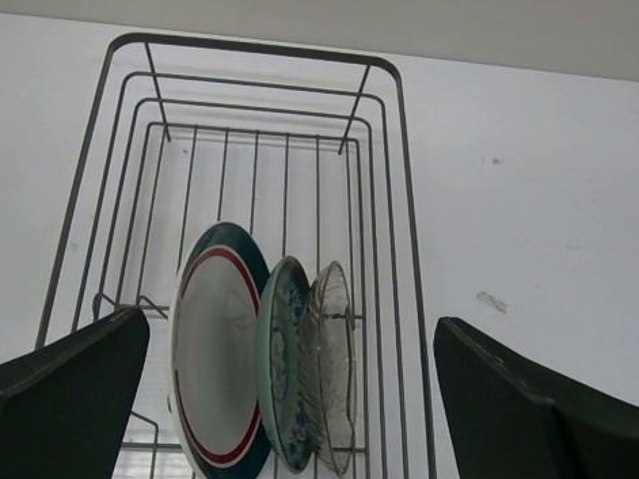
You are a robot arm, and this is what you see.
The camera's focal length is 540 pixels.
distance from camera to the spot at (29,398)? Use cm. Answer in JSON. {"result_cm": 8.7}
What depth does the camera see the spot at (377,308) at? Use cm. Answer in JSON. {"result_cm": 48.5}
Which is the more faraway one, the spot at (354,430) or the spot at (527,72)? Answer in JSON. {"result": "spot at (527,72)"}
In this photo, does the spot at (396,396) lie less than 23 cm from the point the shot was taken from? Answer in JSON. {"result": false}
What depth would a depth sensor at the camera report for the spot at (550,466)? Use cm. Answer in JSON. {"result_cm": 7.9}
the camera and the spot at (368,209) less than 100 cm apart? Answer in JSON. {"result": true}
